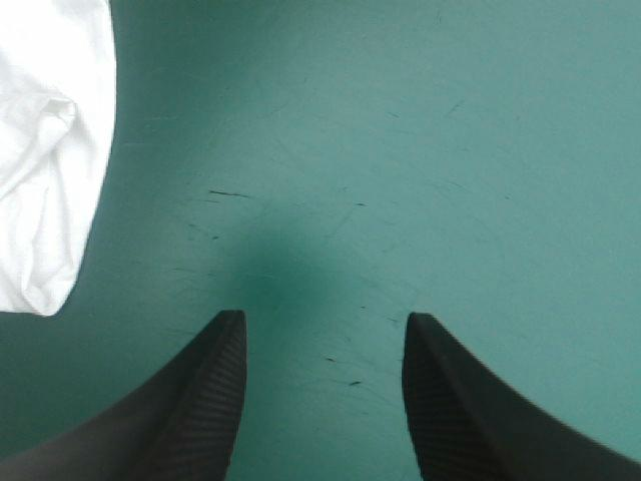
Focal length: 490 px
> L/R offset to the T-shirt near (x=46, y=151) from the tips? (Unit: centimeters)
Left by 13.5 centimeters
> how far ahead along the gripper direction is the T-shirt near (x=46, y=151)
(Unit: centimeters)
About 13.6 centimeters
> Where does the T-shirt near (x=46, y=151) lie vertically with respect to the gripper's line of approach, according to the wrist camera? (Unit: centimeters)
Up by 1.7 centimeters
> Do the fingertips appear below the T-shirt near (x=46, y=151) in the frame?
Yes
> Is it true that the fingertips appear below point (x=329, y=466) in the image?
No
